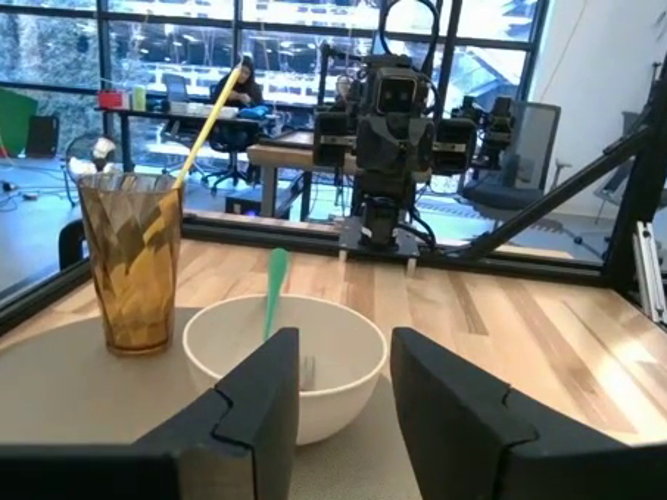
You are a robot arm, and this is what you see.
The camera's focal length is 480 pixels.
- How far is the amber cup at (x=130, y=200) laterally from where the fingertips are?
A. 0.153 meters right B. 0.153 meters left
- B.
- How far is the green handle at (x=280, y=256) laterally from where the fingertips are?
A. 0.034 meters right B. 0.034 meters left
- B.
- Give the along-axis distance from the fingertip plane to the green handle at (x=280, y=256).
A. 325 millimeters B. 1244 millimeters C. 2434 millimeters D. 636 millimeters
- A.
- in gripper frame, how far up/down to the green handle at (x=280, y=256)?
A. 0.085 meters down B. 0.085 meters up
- A.
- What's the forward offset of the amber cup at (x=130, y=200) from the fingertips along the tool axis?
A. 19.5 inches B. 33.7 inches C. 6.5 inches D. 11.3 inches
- D.
